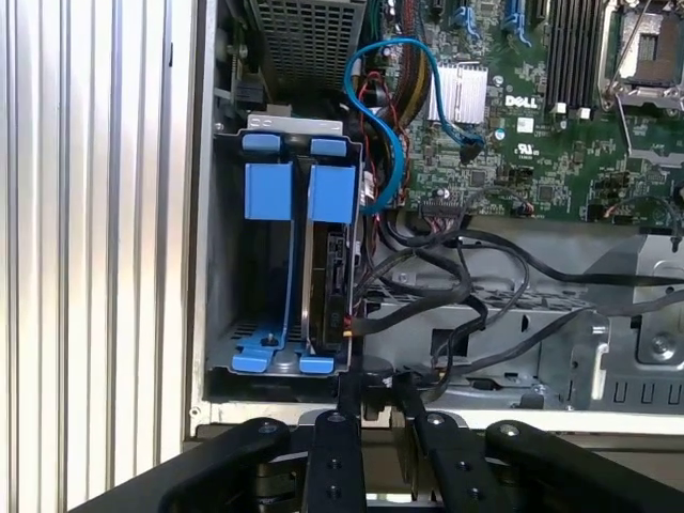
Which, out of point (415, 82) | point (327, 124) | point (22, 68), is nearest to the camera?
point (327, 124)

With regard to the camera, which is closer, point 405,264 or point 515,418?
point 515,418

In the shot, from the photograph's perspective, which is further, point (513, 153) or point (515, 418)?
point (513, 153)

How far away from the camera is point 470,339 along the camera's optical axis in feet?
0.89

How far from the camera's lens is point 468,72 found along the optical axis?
325 mm

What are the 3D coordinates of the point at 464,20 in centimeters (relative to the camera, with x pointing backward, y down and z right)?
(-31.9, -18.3, 9.4)

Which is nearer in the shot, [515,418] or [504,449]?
[504,449]

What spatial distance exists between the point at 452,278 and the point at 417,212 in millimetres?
65

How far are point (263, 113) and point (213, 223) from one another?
0.231ft

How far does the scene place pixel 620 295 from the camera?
0.28m

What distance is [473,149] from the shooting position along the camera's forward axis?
1.084 ft

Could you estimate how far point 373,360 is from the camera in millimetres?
248

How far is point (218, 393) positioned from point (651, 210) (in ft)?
1.21

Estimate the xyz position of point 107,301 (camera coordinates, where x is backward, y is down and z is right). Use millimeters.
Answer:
(-343, 32, -191)

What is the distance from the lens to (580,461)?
0.295 feet

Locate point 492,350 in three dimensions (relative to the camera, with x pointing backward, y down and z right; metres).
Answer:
(-0.271, 0.056, 0.097)

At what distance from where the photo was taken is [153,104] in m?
0.33

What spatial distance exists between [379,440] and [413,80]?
8.35 inches

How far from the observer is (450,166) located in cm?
33.8

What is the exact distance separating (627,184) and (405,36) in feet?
0.73

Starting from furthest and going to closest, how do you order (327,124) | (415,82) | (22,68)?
(22,68) > (415,82) > (327,124)

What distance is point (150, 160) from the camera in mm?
336

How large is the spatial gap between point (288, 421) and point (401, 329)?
102 millimetres
